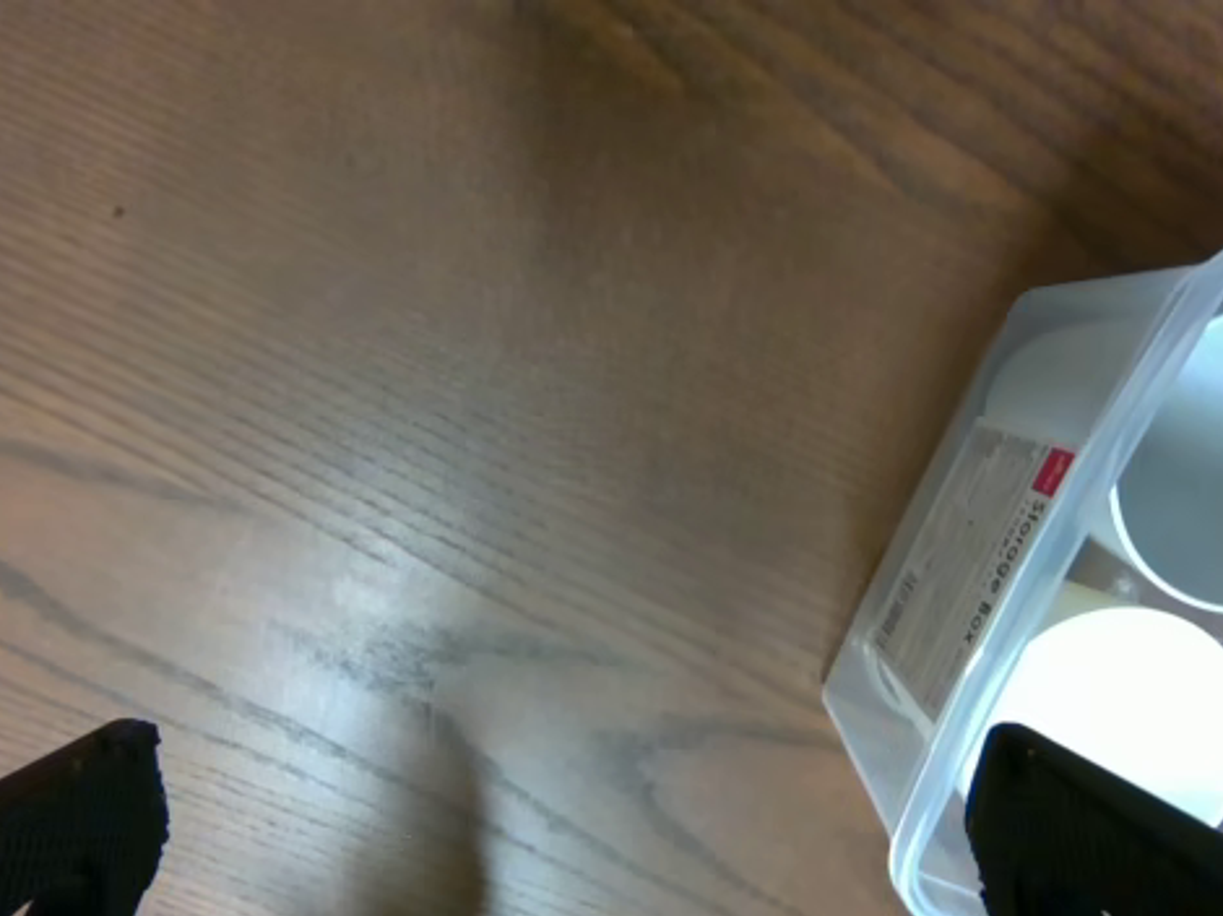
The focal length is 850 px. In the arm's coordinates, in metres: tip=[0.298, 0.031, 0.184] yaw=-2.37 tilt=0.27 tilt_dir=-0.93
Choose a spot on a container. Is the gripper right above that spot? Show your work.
Container: pixel (992, 545)
Where the gripper would land: (531, 463)
Gap right in the picture ≈ 0.120 m
Gap up in the picture ≈ -0.008 m
Picture right, in the arm's axes = (cos(yaw), sin(yaw)) = (cos(-2.37), sin(-2.37)) = (-0.717, -0.697)
Picture up, in the arm's axes = (-sin(yaw), cos(yaw)) = (0.697, -0.717)
Move = gap right × picture right + gap up × picture up = 0.120 × (-0.717, -0.697) + (-0.008) × (0.697, -0.717) = (-0.092, -0.078) m
Goal = tip + move = (0.298, 0.031) + (-0.092, -0.078) = (0.206, -0.047) m
Distance to move = √((-0.092)² + (-0.078)²) = 0.121 m
Lined up (within 0.02 m)? 0.121 ≥ 0.02, so no
